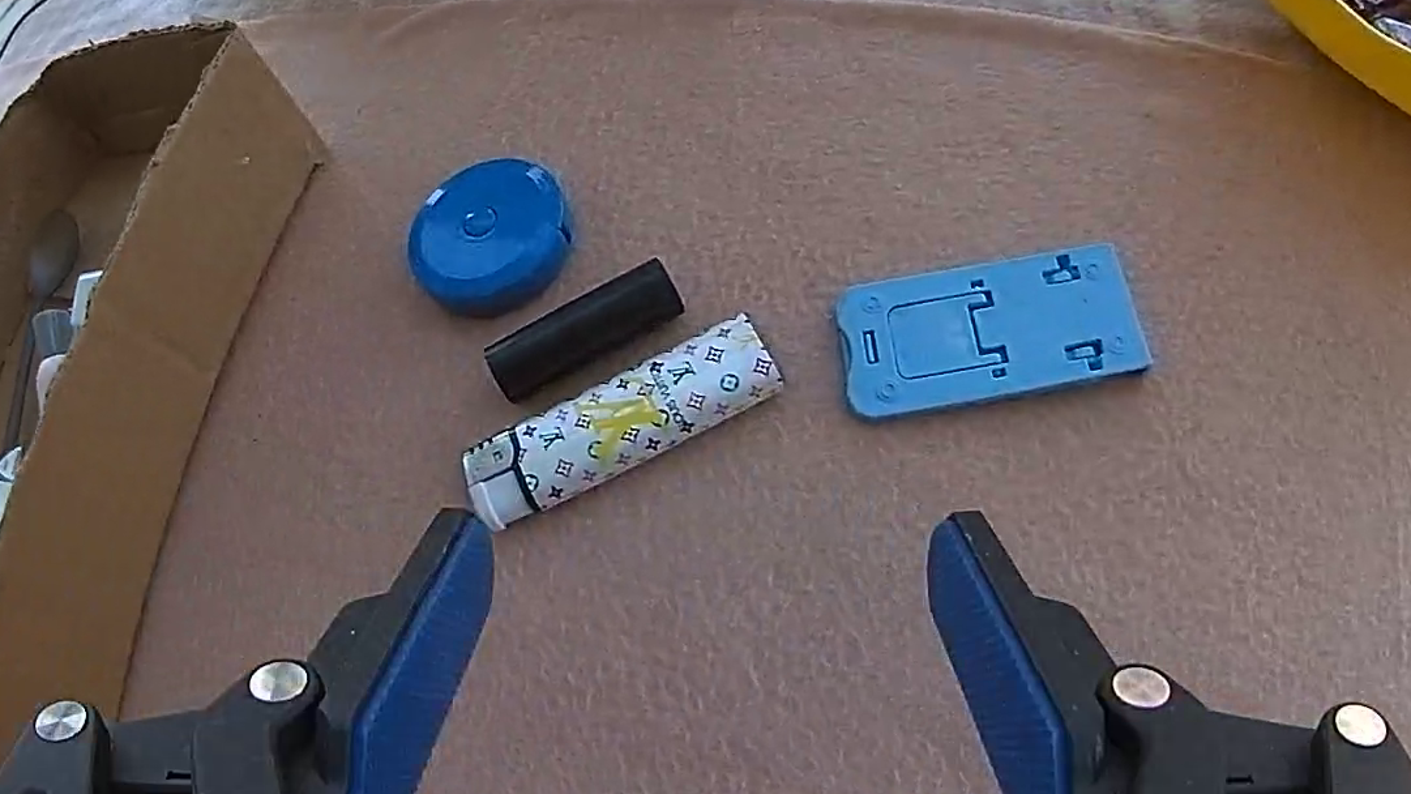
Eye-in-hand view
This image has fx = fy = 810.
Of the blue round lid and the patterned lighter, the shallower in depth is the patterned lighter.
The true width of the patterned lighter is 22 millimeters.
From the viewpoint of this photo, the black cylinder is 204 millimeters away.
